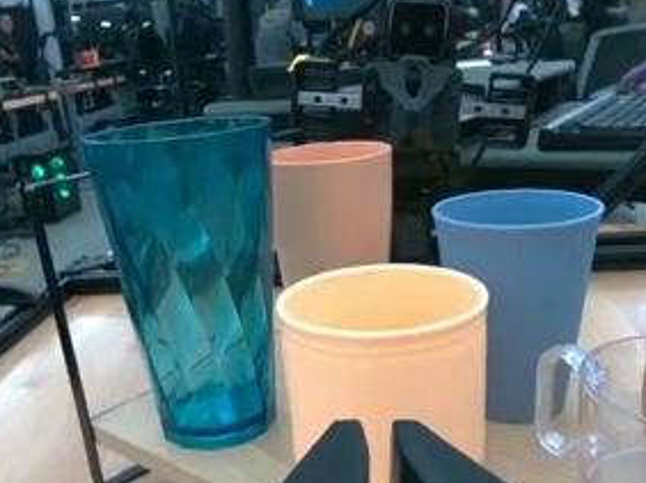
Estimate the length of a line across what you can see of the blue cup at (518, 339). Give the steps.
Actual span ≈ 12.4 cm
Edges: (518, 191), (518, 422)
Span in pixels = 422 − 191 = 231 px
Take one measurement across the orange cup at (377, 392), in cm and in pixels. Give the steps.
Actual span ≈ 7.8 cm
Edges: (287, 392), (484, 392)
Span in pixels = 484 − 287 = 197 px
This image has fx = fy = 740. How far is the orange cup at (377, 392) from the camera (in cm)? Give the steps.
Depth = focal length × actual span / span in pixels = 740 × 7.8 / 197 = 29.3 cm
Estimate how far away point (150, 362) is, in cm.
37.2
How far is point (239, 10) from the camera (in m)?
1.165
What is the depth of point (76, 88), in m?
4.679
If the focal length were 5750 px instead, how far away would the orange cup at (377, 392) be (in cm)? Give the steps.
Depth = focal length × actual span / span in pixels = 5750 × 7.8 / 197 = 227.7 cm
